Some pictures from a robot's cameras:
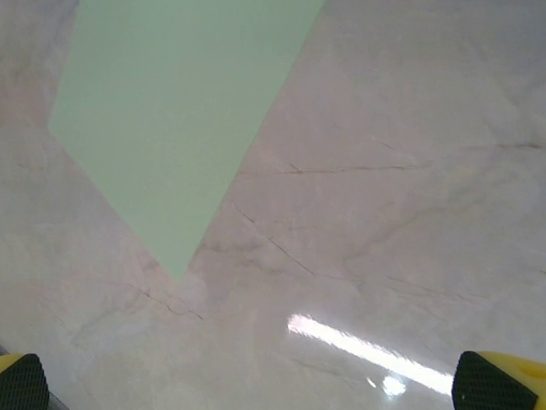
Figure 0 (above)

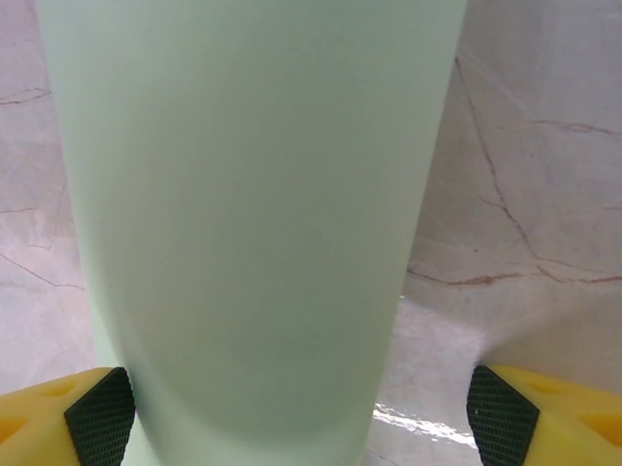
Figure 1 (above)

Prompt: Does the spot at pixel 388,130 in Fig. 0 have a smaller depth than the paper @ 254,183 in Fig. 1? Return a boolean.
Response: False

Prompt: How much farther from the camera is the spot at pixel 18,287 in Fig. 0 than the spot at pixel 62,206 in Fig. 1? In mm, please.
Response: 303 mm

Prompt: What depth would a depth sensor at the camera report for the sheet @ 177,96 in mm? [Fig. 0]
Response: 253 mm

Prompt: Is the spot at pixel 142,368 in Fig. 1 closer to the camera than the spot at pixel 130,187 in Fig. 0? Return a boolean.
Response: True

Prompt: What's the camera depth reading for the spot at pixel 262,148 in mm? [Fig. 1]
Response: 73 mm

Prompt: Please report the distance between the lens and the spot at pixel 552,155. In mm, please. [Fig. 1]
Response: 72 mm

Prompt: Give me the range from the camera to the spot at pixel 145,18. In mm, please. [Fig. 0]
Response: 262 mm

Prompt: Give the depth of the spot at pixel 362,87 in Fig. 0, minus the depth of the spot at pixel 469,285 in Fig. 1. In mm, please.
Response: 102 mm

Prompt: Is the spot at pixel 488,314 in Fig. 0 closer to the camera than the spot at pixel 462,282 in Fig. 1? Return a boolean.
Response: False

